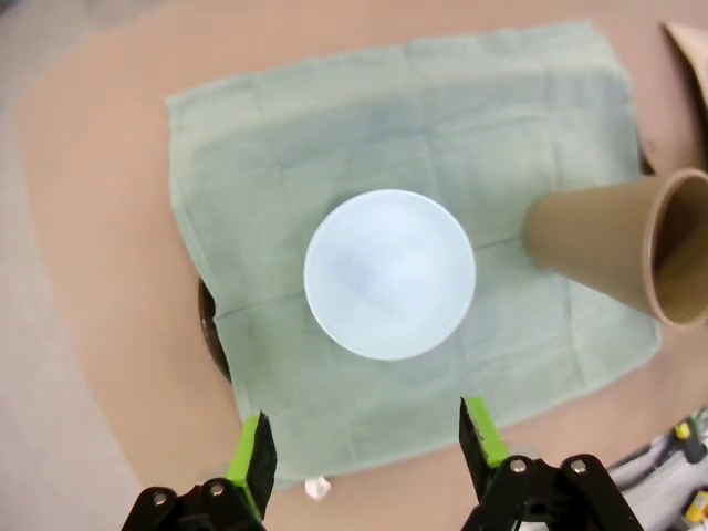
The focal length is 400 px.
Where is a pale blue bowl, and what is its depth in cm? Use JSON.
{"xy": [389, 273], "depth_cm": 28.4}
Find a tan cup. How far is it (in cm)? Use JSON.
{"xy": [620, 254], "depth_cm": 18.0}
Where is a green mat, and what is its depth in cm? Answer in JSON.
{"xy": [278, 123], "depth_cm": 27.7}
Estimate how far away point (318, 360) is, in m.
0.321
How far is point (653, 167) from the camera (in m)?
0.320
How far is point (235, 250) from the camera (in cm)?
29.5
